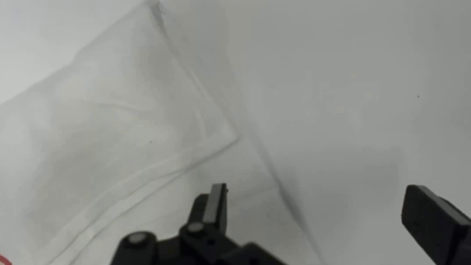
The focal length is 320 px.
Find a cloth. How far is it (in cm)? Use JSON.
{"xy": [110, 127], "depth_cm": 23.5}
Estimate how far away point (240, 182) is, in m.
0.243
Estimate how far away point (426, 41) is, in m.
0.197
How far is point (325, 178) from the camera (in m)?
0.237
